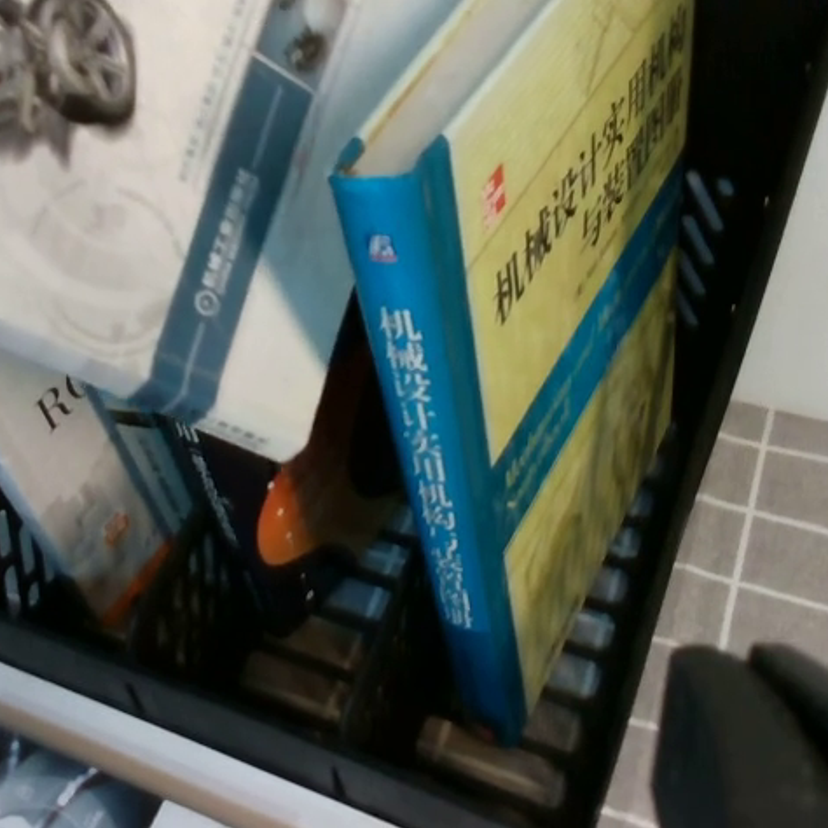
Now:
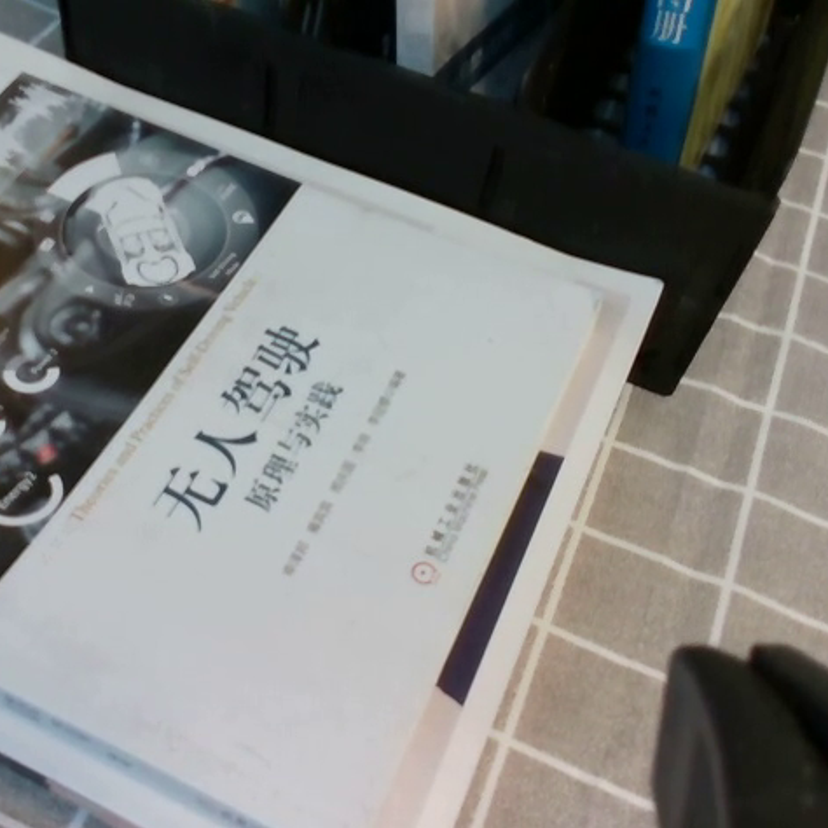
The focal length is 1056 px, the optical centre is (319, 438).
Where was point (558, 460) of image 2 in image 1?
out of view
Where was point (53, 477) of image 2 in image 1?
out of view
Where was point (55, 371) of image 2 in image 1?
out of view
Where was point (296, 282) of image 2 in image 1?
out of view
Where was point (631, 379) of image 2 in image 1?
out of view
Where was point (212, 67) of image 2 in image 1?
[80, 676]
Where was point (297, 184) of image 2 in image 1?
[160, 800]
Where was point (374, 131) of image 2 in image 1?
[228, 737]
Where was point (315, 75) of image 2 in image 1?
[164, 700]
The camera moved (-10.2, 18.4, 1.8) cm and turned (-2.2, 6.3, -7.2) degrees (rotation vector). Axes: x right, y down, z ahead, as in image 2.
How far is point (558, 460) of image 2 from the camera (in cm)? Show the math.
In image 1: out of view, so can't triangulate
Estimated depth ≈ 30.4 cm
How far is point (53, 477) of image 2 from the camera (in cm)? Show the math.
In image 1: out of view, so can't triangulate
Estimated depth ≈ 27.5 cm
